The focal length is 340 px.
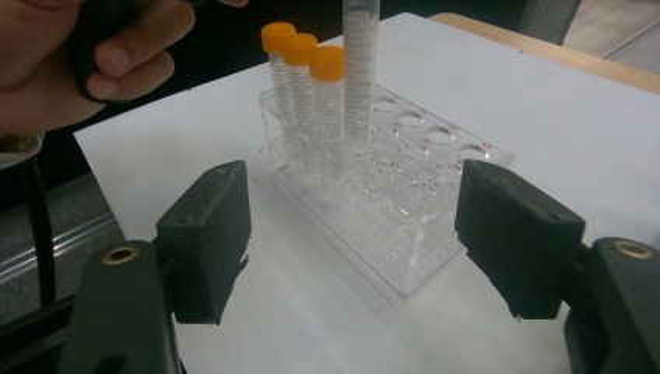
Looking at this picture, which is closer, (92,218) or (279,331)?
(279,331)

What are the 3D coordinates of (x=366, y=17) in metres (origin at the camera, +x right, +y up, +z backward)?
(0.016, 0.073, -0.146)

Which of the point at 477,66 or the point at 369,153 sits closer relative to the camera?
the point at 369,153

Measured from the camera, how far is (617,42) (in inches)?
80.38

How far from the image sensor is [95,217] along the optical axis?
1165 mm

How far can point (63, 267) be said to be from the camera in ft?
3.364

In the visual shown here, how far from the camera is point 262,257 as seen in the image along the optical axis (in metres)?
0.234

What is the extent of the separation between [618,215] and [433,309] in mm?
166

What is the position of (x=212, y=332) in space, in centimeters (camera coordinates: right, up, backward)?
(-6.9, -8.6, -19.9)

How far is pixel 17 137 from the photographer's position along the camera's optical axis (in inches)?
6.22

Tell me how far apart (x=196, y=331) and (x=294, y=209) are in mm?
107

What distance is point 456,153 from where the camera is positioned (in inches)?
7.74

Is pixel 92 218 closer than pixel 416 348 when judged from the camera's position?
No

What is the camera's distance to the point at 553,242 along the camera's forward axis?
0.070 metres

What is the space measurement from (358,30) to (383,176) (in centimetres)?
7.6

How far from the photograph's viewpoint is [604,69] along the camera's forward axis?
43.5 centimetres

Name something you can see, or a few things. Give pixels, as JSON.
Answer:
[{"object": "clear rack", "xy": [403, 226]}]

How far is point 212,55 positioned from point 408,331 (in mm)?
745
